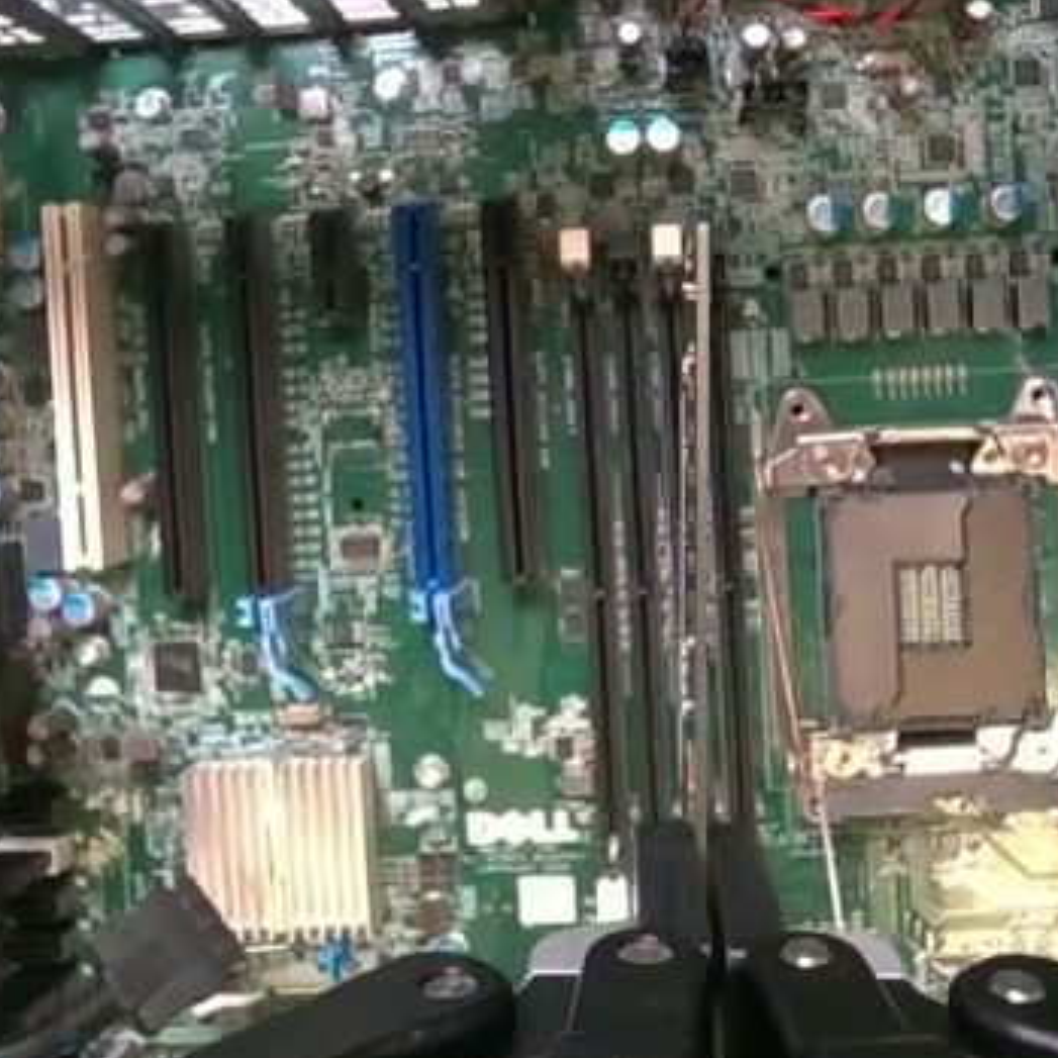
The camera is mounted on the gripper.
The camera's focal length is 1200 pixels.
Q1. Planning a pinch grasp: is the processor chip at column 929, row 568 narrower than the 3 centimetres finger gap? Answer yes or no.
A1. no

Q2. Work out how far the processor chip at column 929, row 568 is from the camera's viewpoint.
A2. About 0.280 metres from the camera.

